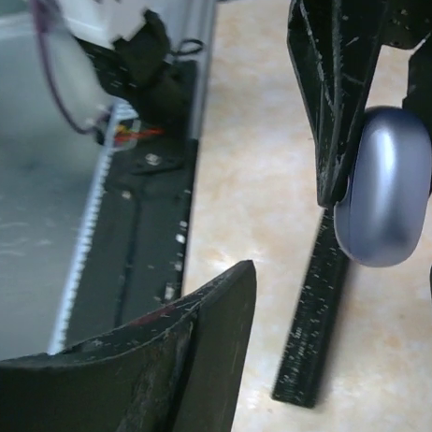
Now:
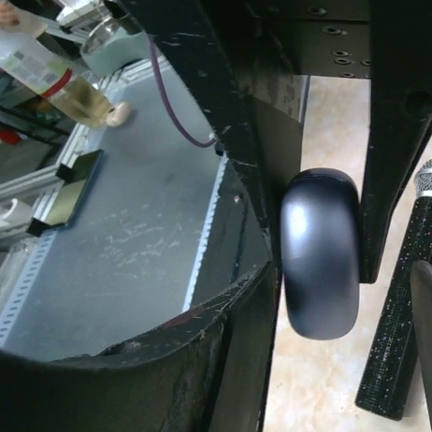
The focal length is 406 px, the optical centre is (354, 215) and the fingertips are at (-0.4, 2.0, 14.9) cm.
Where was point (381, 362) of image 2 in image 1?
[297, 356]
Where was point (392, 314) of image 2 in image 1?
[306, 312]
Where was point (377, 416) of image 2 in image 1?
[292, 407]
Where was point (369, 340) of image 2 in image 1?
[281, 338]
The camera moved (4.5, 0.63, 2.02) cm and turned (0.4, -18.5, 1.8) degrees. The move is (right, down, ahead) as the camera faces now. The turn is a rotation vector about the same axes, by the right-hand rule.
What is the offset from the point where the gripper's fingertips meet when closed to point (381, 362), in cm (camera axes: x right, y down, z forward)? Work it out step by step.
Same point in image 1: (297, 356)
Lens distortion: small
Without the rotation = (297, 356) rotated by (-0.4, 18.5, -1.8) degrees = (434, 360)
Shift in x = 434 - 381 = 53 px
Pixels from centre = 434 - 354 = 80 px
Depth = (focal length × move right - pixels from centre × move ahead) / shift = (406 × 4.5 - 80 × 2.02) / 53 = (1827 - 161.6) / 53 = 1665.4 / 53 = 31.4 cm
Right of the camera = (x - centre x) × depth / focal length = (381 - 354) × 31.4 / 406 = 2.1 cm
Down from the camera = (y - centre y) × depth / focal length = (362 - 215) × 31.4 / 406 = 11.4 cm
From the fingertips = (right, down, depth) - fingertips = (2.1, 11.4, 31.4) - (-0.4, 2.0, 14.9) = (2.5, 9.4, 16.5) cm
Between the fingers? no
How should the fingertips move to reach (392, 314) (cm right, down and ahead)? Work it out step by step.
Same point in image 1: (306, 312)
Lens distortion: small
Without the rotation = (306, 312) rotated by (-0.4, 18.5, -1.8) degrees = (442, 316)
Shift in x = 442 - 392 = 50 px
Pixels from centre = 442 - 354 = 88 px
Depth = (focal length × move right - pixels from centre × move ahead) / shift = (406 × 4.5 - 88 × 2.02) / 50 = (1827 - 177.76) / 50 = 1649.24 / 50 = 33.0 cm
Right of the camera = (x - centre x) × depth / focal length = (392 - 354) × 33.0 / 406 = 3.1 cm
Down from the camera = (y - centre y) × depth / focal length = (314 - 215) × 33.0 / 406 = 8.0 cm
From the fingertips = (right, down, depth) - fingertips = (3.1, 8.0, 33.0) - (-0.4, 2.0, 14.9) = (3.5, 6.0, 18.1) cm
Between the fingers? no
